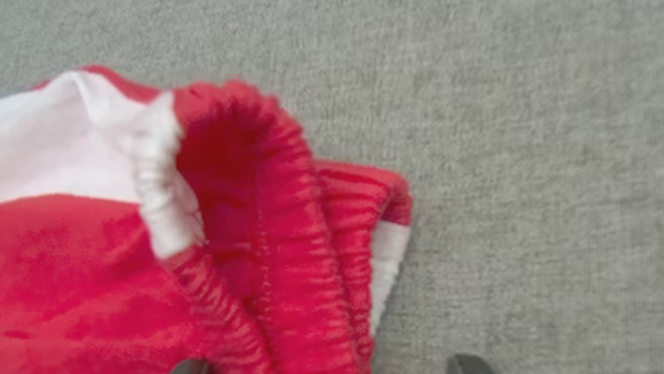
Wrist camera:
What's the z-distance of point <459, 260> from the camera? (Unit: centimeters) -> 9.7
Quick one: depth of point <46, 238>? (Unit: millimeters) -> 110
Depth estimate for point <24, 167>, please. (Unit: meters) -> 0.122
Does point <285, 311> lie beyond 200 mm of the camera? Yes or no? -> No
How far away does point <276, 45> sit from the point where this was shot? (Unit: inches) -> 5.8
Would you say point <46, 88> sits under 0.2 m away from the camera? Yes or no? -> Yes
